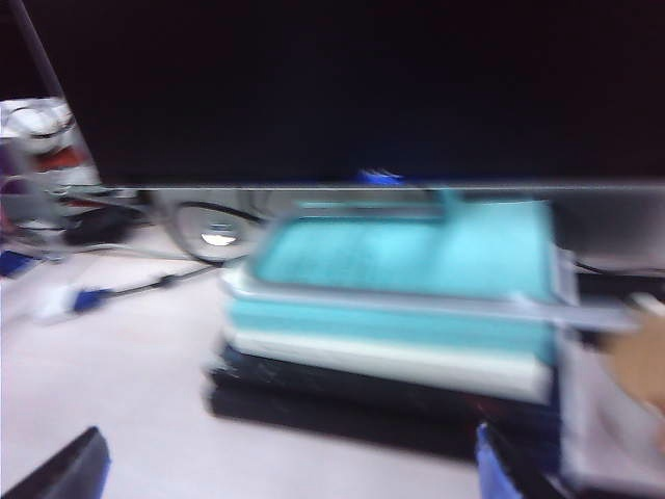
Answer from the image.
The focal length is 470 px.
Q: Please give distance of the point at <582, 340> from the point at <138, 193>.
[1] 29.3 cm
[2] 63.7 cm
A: 2
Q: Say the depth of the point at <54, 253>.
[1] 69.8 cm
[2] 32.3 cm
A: 1
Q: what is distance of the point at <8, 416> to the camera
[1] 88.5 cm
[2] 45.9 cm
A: 2
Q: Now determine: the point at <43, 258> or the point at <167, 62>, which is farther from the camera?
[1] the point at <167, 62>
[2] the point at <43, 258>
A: 2
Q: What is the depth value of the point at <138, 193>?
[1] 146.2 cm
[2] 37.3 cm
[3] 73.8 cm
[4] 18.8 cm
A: 3
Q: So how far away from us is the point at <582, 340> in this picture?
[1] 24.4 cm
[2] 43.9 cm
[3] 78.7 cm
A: 2
